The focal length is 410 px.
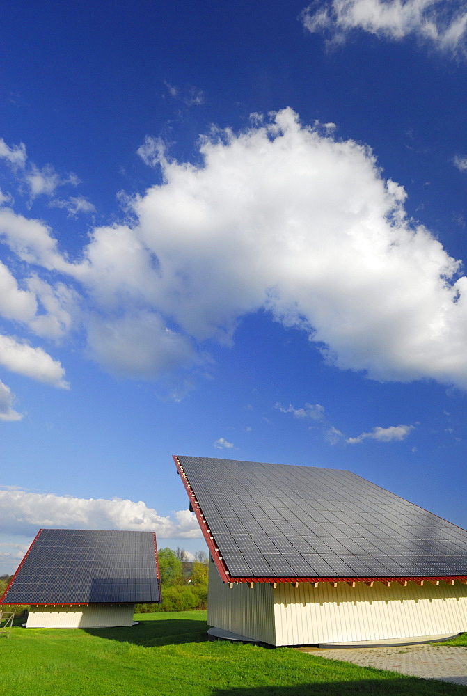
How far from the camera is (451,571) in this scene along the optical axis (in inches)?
679

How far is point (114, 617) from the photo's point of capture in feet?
101

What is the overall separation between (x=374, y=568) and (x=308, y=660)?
4665 millimetres

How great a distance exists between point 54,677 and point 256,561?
728 cm

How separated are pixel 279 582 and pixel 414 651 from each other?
5.79m

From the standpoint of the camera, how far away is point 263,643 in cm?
1560

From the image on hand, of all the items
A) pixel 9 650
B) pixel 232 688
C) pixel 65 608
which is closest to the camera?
pixel 232 688

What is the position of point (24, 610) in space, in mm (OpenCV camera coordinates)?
(-18816, 23536, 36438)

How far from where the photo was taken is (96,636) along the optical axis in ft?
82.5

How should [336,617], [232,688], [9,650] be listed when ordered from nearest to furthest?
[232,688], [336,617], [9,650]

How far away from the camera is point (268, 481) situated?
23.9 meters

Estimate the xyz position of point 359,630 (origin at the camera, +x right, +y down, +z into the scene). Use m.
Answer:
(4.95, 11.09, 15.95)

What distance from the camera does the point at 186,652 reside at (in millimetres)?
14859

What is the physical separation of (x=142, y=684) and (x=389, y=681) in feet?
21.9

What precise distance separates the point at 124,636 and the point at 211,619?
6.24m

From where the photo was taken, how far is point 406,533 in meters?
20.2

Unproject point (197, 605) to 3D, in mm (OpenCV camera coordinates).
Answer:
(-4536, 32318, 50844)

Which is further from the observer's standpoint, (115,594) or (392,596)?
(115,594)

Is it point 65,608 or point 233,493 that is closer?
point 233,493

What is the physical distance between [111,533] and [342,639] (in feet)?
95.0

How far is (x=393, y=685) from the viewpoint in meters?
10.1

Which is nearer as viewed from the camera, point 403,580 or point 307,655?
point 307,655

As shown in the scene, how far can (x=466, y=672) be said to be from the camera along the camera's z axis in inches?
452
